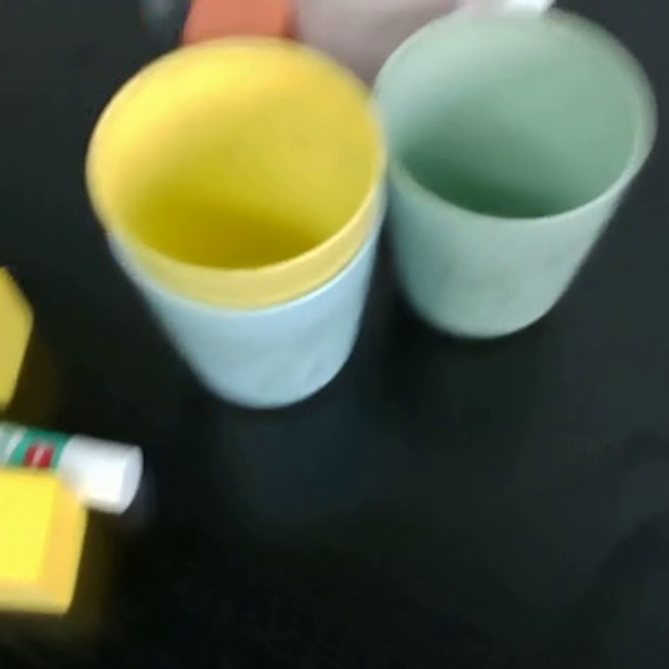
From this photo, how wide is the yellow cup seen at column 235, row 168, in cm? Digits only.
8.1
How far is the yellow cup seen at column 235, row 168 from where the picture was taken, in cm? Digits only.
34.3
